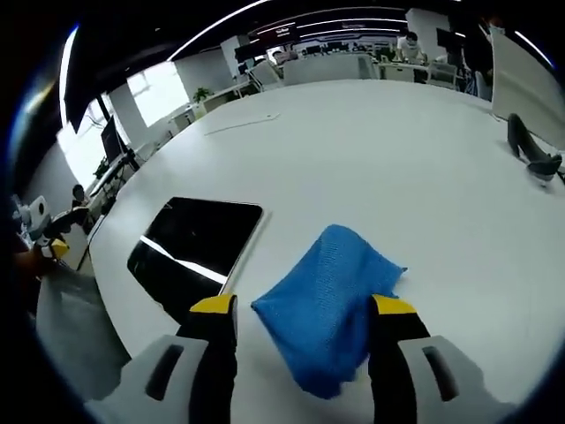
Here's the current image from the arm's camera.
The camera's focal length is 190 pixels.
Measure how much further back the surface at (262, 177) is relative to the surface at (267, 319).

~140 mm

Measure how much further back the surface at (350, 97) is relative to the surface at (372, 121).

~145 mm

Measure how much further back the surface at (162, 87) is relative to the surface at (341, 60).

~2197 mm

